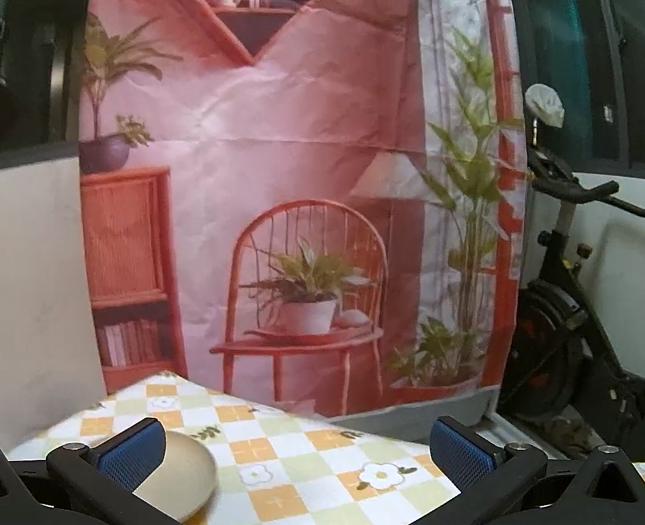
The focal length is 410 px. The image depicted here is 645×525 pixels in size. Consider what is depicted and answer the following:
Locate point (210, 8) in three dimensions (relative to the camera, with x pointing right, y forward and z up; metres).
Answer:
(-0.251, 0.816, 0.621)

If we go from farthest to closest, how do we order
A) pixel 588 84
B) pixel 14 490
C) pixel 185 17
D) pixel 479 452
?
pixel 588 84
pixel 185 17
pixel 479 452
pixel 14 490

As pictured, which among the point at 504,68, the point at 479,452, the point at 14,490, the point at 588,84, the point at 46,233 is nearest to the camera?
the point at 14,490

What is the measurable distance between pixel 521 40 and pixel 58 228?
210.1 cm

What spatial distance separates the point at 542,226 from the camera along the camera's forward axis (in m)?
1.266

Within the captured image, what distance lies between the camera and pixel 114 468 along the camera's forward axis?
0.273ft

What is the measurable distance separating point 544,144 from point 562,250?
2.045 feet

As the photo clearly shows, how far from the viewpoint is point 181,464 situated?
1.432 feet

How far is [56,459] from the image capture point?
0.067 m

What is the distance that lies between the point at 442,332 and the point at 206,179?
78.4 centimetres

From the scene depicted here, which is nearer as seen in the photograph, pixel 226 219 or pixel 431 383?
pixel 226 219

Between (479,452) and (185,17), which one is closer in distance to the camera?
(479,452)

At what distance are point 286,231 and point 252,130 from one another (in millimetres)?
251

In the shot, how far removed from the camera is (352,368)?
1085 millimetres

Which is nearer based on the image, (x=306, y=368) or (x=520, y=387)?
(x=306, y=368)

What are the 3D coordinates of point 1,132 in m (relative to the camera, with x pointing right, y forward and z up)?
(-1.089, 1.041, 0.508)

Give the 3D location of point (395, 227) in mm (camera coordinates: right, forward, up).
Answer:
(190, 1062, 93)

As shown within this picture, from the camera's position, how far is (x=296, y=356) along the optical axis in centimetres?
102.5

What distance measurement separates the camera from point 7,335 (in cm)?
99.7

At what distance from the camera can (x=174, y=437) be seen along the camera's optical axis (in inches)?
18.62

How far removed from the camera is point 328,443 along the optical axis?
519mm

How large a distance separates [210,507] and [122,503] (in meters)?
0.400

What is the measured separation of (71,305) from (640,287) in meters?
1.864
